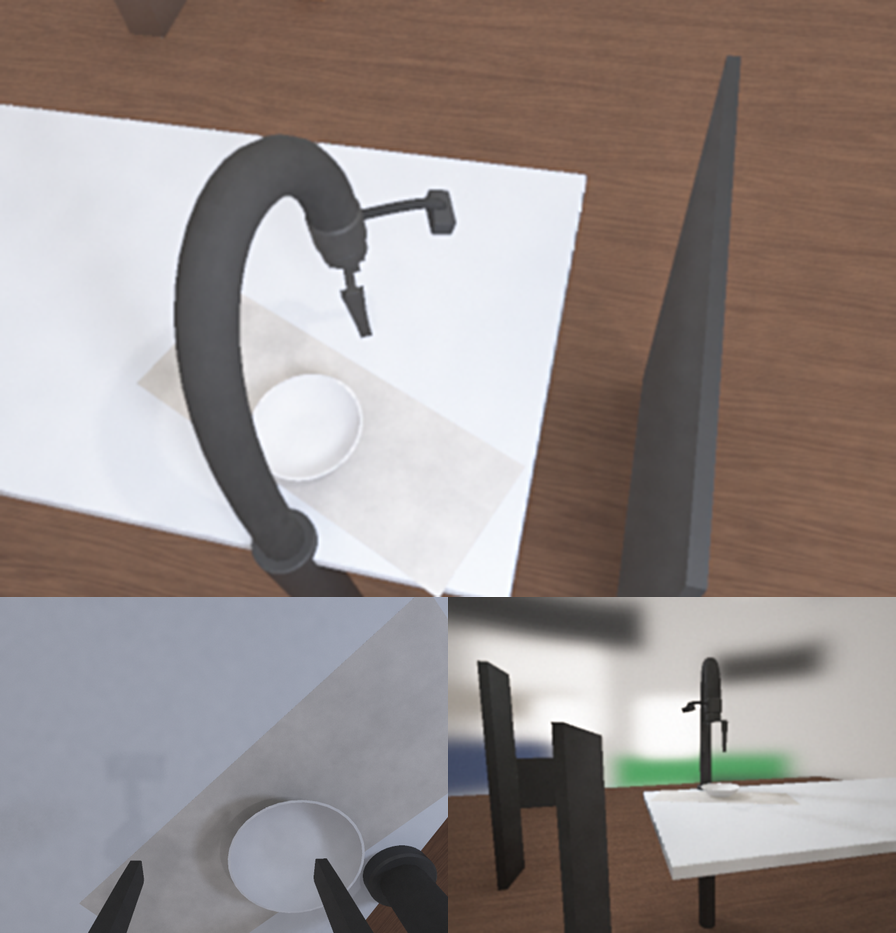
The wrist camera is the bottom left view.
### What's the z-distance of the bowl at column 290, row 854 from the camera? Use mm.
403

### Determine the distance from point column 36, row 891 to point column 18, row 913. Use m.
0.057

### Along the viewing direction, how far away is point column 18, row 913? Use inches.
17.7

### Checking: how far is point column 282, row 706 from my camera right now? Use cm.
33.9

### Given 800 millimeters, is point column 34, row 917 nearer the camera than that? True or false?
true

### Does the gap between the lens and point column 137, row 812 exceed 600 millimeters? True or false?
false

